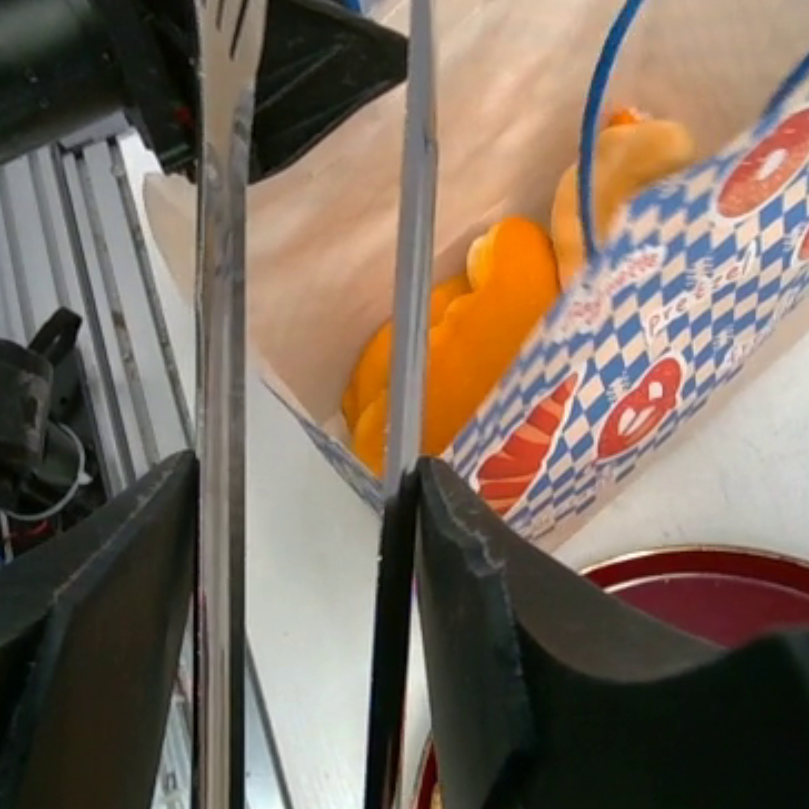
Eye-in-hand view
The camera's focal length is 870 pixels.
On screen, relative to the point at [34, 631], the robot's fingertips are higher.
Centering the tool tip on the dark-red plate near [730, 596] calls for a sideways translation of 8.3 inches to the right.
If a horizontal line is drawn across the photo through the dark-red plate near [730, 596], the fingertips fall above it.
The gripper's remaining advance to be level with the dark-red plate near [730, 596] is 4.7 inches.
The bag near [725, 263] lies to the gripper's right.
